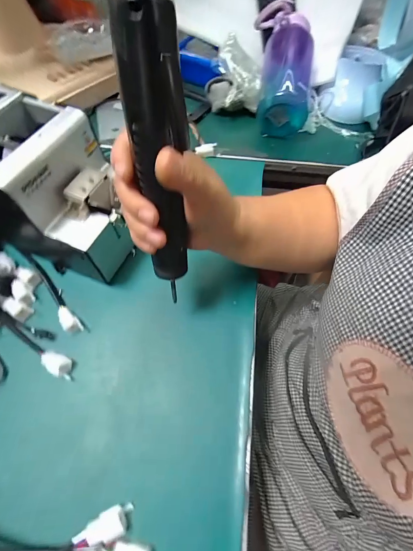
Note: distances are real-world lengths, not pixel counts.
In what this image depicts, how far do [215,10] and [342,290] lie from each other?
74.9cm

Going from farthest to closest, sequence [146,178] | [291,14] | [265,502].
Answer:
[291,14] > [265,502] > [146,178]

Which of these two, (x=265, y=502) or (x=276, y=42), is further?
(x=276, y=42)

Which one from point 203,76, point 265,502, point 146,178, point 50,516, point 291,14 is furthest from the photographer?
point 203,76

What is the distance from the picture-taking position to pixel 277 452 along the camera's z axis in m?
0.36

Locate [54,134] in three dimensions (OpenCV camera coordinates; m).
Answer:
(-0.152, -0.143, 0.288)

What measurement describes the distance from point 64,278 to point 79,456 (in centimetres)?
20.5

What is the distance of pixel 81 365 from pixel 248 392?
0.624 feet

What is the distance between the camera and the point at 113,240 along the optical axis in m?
0.36

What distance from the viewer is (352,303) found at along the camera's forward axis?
0.851 ft

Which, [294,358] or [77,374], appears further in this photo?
[294,358]

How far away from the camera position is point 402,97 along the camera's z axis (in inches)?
18.03

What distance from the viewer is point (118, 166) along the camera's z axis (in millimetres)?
204

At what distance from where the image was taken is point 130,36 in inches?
6.05

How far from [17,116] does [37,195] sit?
0.11 m

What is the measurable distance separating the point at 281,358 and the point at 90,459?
0.915ft

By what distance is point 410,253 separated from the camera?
0.22m

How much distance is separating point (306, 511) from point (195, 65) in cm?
76.7

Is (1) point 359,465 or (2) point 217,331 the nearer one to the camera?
(1) point 359,465

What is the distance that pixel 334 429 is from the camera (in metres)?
0.26

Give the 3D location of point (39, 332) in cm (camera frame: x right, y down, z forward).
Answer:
(-19.4, 6.6, 33.3)

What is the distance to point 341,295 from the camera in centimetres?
27.7

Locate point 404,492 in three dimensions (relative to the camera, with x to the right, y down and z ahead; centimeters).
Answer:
(14.3, 15.5, 19.1)
